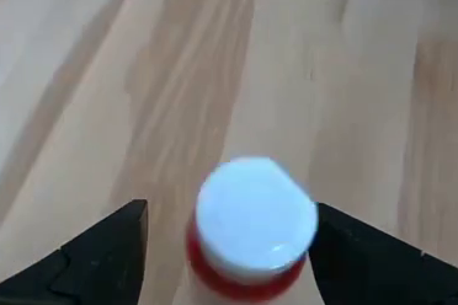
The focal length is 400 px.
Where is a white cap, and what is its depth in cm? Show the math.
Location: (255, 207)
Edge pixels: (208, 178), (293, 263)
Apparent size = √((293 - 208)² + (263 - 178)²) = 120 px
Physical size ≈ 2.7 cm
Distance from the camera = focal length × physical size / apparent size = 400 × 2.7 / 120 = 9.0 cm
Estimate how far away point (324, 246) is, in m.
0.09
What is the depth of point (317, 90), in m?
0.22
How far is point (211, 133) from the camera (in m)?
0.21
